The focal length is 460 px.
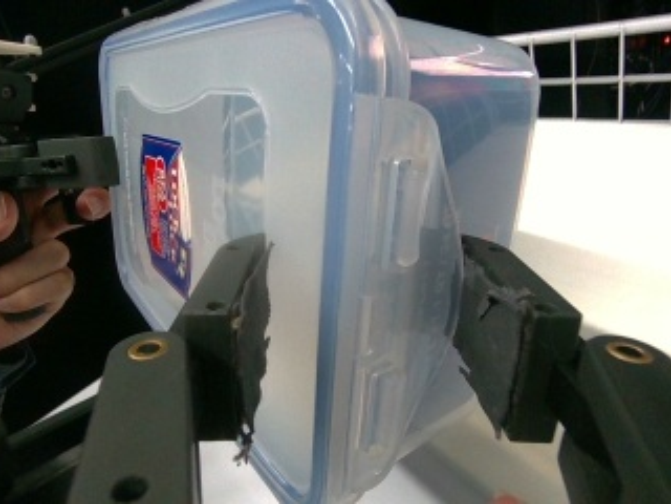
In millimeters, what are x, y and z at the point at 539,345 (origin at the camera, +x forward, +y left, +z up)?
(74, -32, -15)

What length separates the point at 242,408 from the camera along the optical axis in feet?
0.249

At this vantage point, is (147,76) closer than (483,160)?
No

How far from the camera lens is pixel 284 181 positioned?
0.324 ft

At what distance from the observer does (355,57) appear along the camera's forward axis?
73 millimetres

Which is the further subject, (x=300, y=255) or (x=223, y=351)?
(x=300, y=255)

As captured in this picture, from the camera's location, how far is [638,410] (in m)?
0.058

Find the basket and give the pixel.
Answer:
(644, 26)

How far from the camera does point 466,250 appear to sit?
0.099 meters

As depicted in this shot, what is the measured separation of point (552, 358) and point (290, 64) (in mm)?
71

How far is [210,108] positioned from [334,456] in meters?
0.108

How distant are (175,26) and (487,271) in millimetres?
140

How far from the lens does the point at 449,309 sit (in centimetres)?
10.4

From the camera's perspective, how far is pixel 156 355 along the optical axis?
6.4 centimetres

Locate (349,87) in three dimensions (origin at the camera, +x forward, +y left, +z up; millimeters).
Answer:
(74, -2, 27)

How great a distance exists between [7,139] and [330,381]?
265 millimetres

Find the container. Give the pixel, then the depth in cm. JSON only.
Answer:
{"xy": [237, 127], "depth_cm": 12.2}

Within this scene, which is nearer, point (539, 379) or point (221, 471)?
point (539, 379)

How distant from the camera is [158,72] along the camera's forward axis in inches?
7.12
